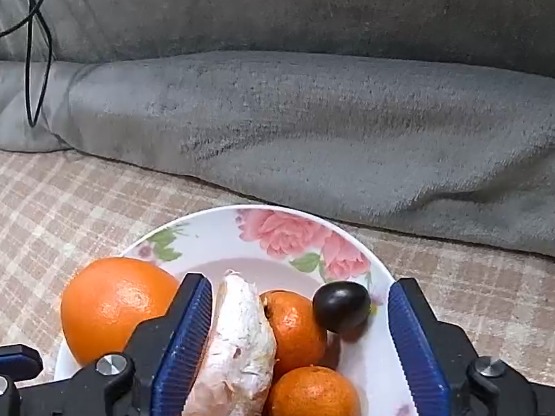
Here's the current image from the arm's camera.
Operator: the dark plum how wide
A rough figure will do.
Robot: 2 cm
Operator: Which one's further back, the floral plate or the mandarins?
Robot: the floral plate
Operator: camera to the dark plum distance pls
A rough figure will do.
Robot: 16 cm
